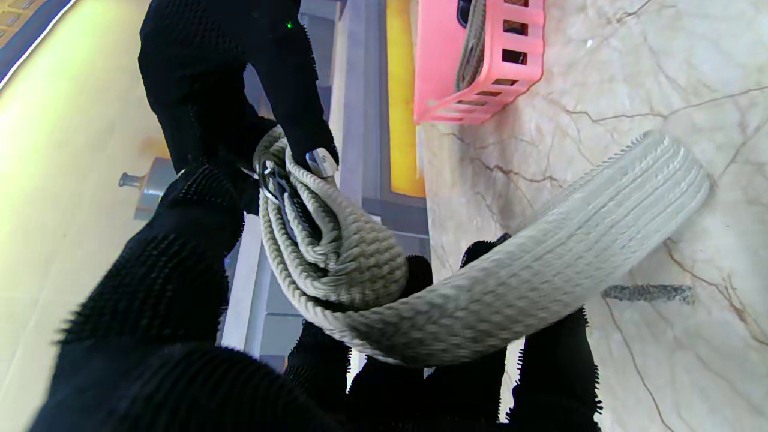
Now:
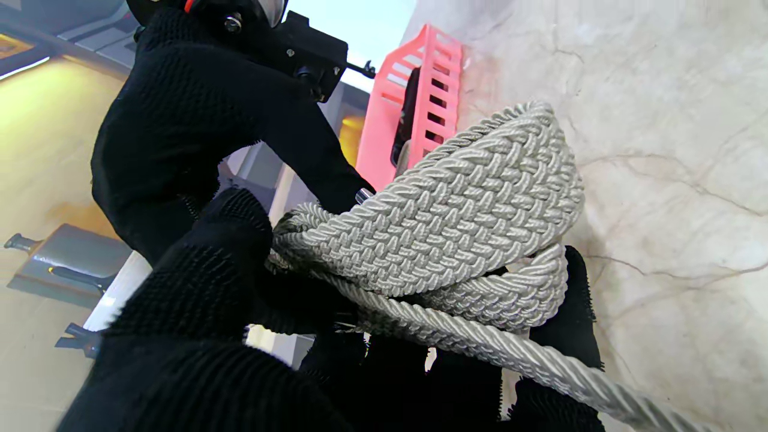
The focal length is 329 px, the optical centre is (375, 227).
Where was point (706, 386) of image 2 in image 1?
out of view
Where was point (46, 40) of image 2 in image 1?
out of view
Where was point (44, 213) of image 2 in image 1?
[137, 150]
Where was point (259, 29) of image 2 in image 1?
out of view
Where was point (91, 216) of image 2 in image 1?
hidden
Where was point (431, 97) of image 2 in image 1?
out of view
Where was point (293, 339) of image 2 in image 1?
hidden
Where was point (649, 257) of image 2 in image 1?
out of view
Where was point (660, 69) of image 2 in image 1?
out of view
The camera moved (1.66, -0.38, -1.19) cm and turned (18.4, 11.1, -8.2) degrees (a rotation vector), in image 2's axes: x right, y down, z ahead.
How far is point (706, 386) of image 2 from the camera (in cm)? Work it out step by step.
In image 1: out of view, so can't triangulate
Depth: about 11.7 cm
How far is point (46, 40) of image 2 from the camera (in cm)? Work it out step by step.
In image 1: out of view, so can't triangulate
Depth: about 62.0 cm
